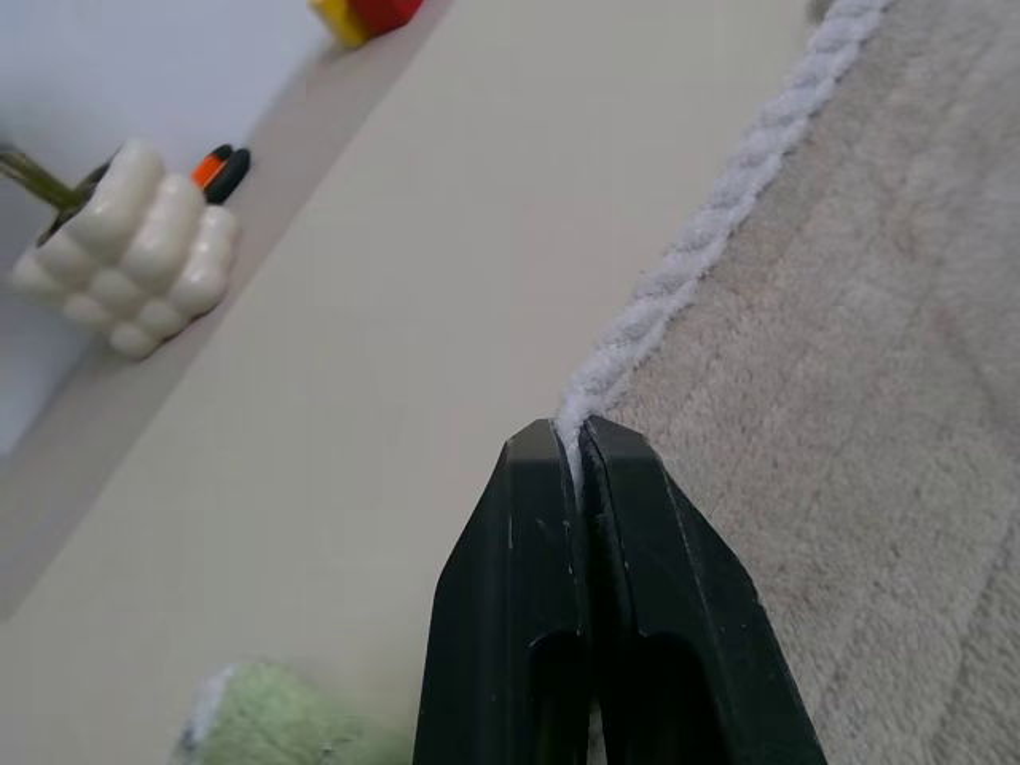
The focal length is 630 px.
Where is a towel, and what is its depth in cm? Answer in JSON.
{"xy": [845, 462], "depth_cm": 9.8}
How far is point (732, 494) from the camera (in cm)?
10.2
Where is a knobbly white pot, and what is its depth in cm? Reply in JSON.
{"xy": [136, 246], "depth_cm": 33.3}
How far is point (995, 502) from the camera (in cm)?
8.8
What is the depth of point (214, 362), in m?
0.32
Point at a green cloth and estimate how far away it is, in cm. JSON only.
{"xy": [273, 722], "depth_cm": 12.1}
